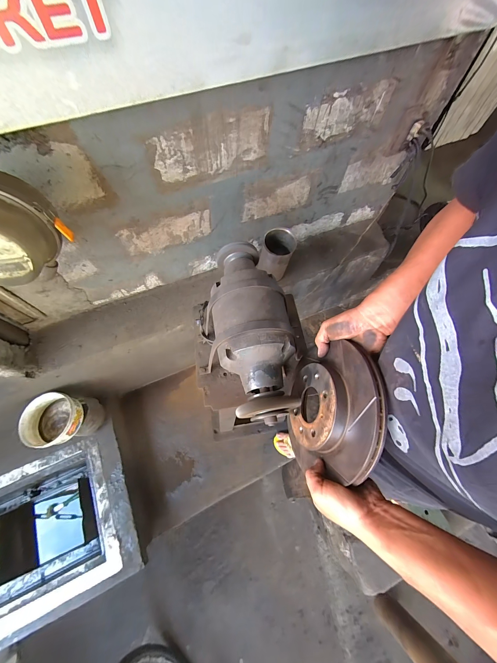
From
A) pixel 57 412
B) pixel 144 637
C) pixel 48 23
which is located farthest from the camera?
pixel 144 637

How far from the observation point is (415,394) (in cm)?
30.6

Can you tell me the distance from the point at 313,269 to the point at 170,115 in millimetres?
736

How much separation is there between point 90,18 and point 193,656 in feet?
8.644

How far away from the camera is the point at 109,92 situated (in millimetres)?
431

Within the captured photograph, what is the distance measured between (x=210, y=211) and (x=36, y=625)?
1.577 metres

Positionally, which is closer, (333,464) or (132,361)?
(333,464)

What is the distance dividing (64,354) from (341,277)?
123.6cm

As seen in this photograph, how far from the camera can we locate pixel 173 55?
0.445 meters

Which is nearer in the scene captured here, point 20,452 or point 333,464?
point 333,464

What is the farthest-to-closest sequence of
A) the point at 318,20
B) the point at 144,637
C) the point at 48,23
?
1. the point at 144,637
2. the point at 318,20
3. the point at 48,23

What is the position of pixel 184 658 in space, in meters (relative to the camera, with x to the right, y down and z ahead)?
(-0.376, 1.924, 1.439)

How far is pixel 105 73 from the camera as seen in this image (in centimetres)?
40.9

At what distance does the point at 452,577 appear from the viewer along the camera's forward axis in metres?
0.271

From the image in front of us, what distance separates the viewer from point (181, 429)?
4.178ft

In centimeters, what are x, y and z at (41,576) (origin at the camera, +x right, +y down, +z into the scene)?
(-91.6, 108.7, 108.6)

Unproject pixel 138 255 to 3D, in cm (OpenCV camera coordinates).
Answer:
(-37.8, -26.1, 84.5)

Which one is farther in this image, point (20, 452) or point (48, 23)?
point (20, 452)

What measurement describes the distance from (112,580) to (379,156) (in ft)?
6.149

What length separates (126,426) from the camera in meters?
1.165

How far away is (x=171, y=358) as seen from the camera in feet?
4.171

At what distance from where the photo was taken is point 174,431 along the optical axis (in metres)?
1.265

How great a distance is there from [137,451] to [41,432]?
384 millimetres
